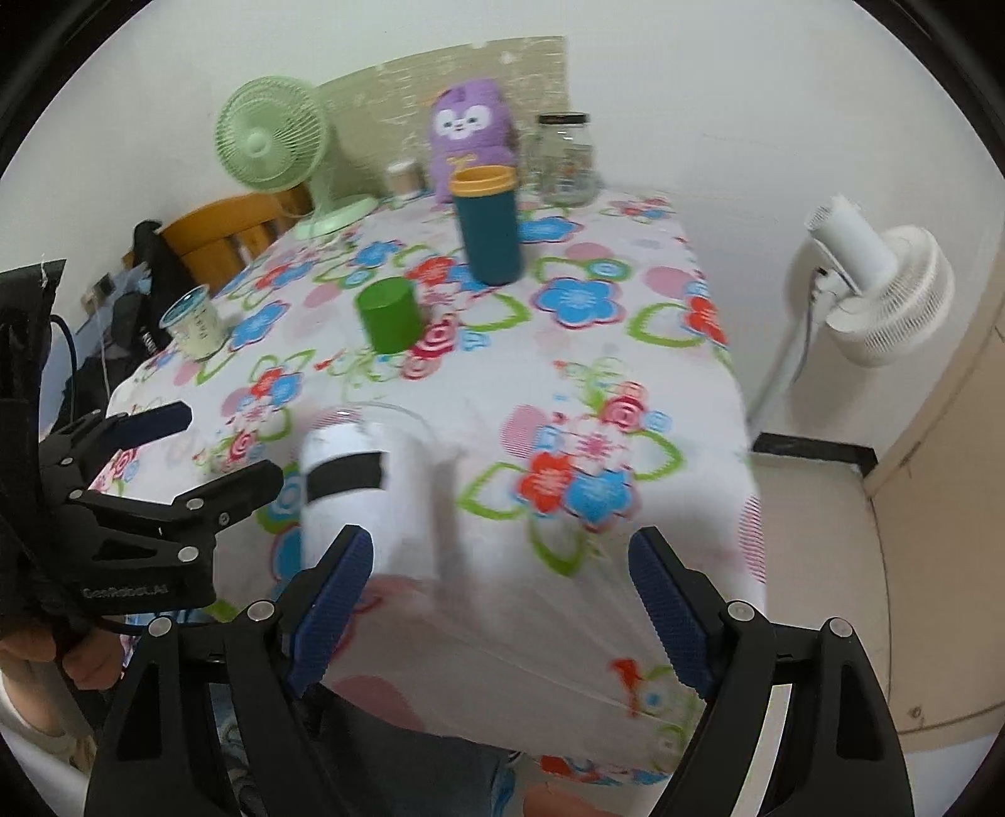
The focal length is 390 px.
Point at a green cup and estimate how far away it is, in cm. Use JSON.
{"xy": [390, 315], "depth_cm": 28.1}
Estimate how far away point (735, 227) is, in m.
0.541
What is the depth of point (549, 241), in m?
0.406
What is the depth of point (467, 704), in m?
0.143
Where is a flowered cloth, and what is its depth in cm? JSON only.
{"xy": [629, 327], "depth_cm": 29.1}
